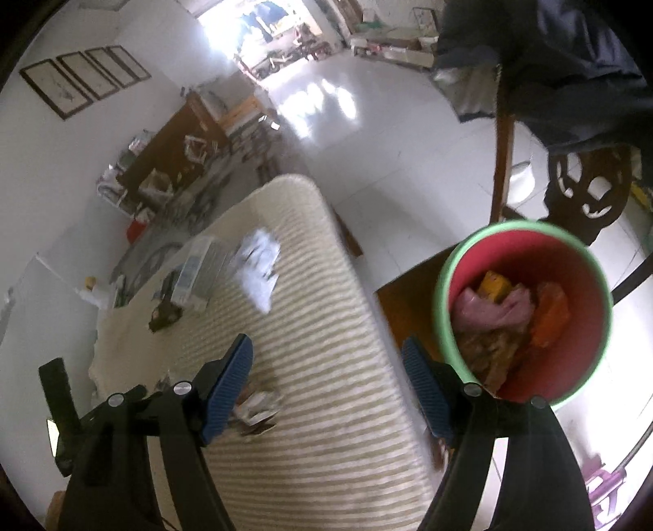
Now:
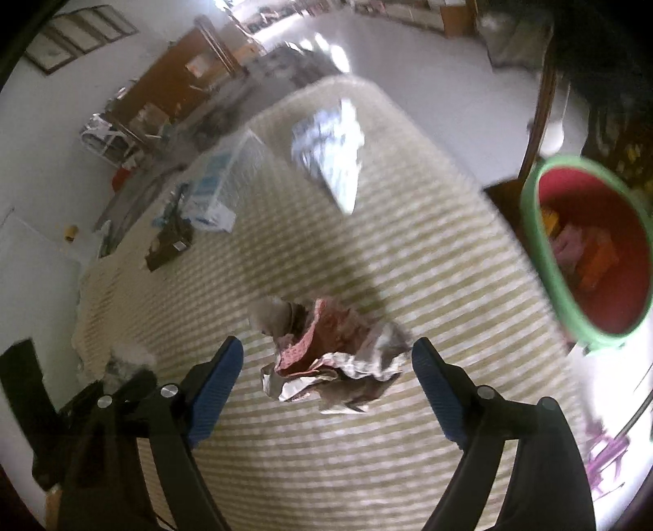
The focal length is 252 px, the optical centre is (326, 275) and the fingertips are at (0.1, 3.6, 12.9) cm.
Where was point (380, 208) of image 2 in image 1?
[285, 310]
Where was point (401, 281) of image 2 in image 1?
[288, 365]
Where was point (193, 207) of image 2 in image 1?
[177, 295]
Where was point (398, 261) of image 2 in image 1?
[289, 351]
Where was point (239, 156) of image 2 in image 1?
[206, 257]
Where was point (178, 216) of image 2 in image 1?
[170, 297]
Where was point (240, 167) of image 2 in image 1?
[207, 266]
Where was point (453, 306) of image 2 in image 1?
[317, 386]
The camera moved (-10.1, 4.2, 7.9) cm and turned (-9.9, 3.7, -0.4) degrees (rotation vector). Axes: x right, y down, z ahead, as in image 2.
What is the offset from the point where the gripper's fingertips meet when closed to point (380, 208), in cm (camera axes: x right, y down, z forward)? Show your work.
Same point in image 1: (285, 310)
Lens distortion: small
With the camera's turn undone = (285, 310) rotated by (9.9, -3.7, 0.4) degrees = (268, 266)
Parallax in x = 268 - 380 = -112 px
Pixels from centre = 268 - 326 = -58 px
Depth = (focal length * move right - pixels from centre * move ahead) / parallax = (252 * (-10.1) - (-58) * 7.9) / (-112) = (-2545.2 - (-458.2)) / (-112) = -2087 / (-112) = 18.6 cm
Right of the camera ~ 4.2 cm
Down from the camera ~ -5.2 cm
From the fingertips = (right, down, depth) - fingertips = (4.2, -5.2, 18.6) - (0.1, 3.6, 12.9) = (4.1, -8.8, 5.7) cm
Is that point where the fingertips would close? no
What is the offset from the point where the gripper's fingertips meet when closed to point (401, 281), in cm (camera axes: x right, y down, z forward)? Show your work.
Same point in image 1: (288, 365)
Lens distortion: small
With the camera's turn undone = (288, 365) rotated by (9.9, -3.7, 0.4) degrees = (273, 319)
Parallax in x = 273 - 401 = -128 px
Pixels from centre = 273 - 326 = -53 px
Depth = (focal length * move right - pixels from centre * move ahead) / parallax = (252 * (-10.1) - (-53) * 7.9) / (-128) = (-2545.2 - (-418.7)) / (-128) = -2126.5 / (-128) = 16.6 cm
Right of the camera ~ 5.1 cm
Down from the camera ~ 0.4 cm
From the fingertips = (right, down, depth) - fingertips = (5.1, 0.4, 16.6) - (0.1, 3.6, 12.9) = (5.0, -3.2, 3.7) cm
Is that point where the fingertips would close? no
